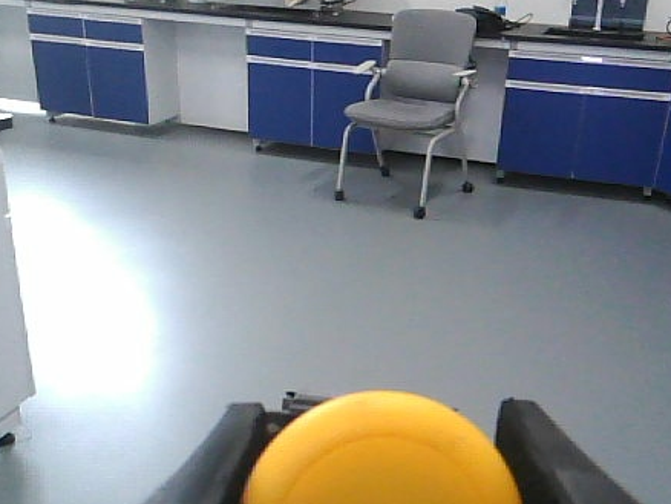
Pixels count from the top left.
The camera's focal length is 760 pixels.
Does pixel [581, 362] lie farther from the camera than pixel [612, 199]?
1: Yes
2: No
2: No
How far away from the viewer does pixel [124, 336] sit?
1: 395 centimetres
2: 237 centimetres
2: 237 centimetres
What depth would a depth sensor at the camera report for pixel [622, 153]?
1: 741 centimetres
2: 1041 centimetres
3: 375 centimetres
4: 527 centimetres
3: 375 centimetres
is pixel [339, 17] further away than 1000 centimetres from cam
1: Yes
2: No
2: No
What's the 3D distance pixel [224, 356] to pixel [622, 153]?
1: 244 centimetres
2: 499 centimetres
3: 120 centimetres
1: 244 centimetres
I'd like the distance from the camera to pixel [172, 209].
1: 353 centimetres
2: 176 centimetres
1: 353 centimetres
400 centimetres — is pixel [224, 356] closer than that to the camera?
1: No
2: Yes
2: Yes
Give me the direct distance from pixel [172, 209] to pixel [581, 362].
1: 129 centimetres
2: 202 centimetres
2: 202 centimetres
